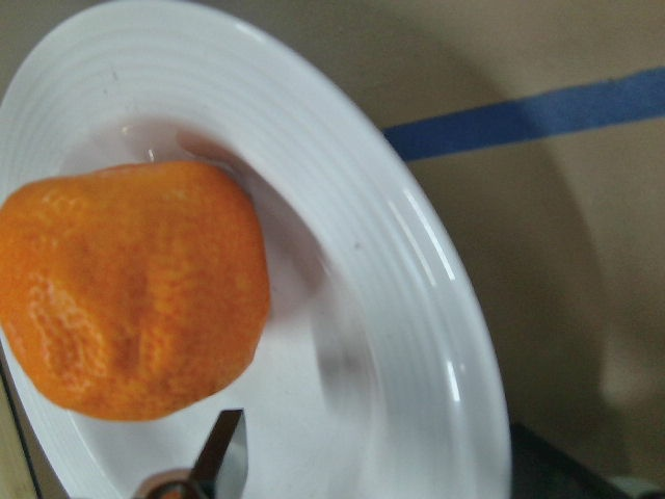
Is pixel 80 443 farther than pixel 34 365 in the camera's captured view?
Yes

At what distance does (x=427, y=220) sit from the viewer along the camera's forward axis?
0.104 meters

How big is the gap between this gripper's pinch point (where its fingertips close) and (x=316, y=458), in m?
0.030

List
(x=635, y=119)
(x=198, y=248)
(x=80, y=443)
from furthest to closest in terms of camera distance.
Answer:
(x=80, y=443) → (x=198, y=248) → (x=635, y=119)

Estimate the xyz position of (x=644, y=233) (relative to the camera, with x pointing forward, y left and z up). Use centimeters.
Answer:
(10.8, -7.0, 0.4)

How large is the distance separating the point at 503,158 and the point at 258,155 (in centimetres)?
6.3

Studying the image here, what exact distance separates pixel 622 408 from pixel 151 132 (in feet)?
0.507

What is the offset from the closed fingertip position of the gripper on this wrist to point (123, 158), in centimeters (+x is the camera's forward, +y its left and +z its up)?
(0.8, 8.5, 8.9)

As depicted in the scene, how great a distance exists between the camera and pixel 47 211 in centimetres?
11.6

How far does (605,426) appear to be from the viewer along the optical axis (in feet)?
0.403

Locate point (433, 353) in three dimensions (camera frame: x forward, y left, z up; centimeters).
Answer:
(11.1, -2.3, -2.4)

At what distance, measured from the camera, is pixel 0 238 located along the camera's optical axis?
118 mm

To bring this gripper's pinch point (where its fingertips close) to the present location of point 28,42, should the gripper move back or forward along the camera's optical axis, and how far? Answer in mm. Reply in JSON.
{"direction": "forward", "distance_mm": 58}

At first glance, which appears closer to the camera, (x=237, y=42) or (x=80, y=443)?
(x=237, y=42)

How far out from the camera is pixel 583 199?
11.3cm

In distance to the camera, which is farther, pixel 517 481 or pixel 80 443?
pixel 80 443

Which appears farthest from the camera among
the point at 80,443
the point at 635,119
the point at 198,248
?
the point at 80,443

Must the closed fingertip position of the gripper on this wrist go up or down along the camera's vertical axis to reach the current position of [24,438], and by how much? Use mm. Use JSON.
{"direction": "down", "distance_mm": 71}

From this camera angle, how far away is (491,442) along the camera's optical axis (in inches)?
4.07

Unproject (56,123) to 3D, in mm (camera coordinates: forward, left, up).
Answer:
(172, 99, 45)

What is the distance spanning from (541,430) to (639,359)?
0.033 m

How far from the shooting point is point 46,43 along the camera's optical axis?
0.147m

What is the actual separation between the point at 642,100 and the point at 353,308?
0.082 m

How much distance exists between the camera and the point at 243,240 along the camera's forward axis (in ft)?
0.447

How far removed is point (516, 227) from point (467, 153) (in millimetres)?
23

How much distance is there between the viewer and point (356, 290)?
12.2 cm
